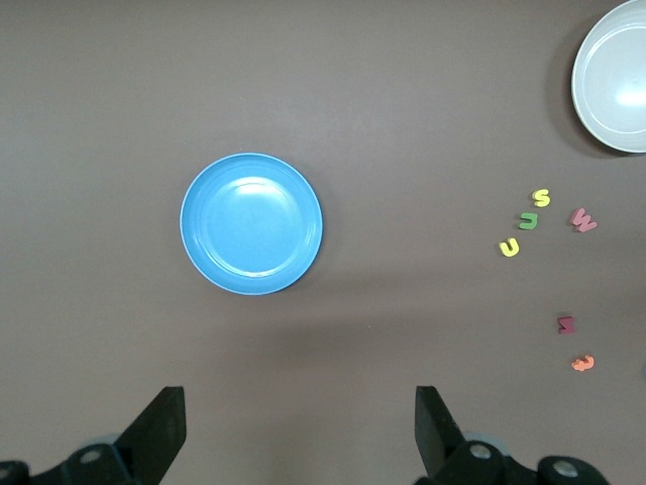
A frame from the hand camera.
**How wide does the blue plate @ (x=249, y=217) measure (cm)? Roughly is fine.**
20 cm

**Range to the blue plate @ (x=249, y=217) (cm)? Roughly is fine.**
56 cm

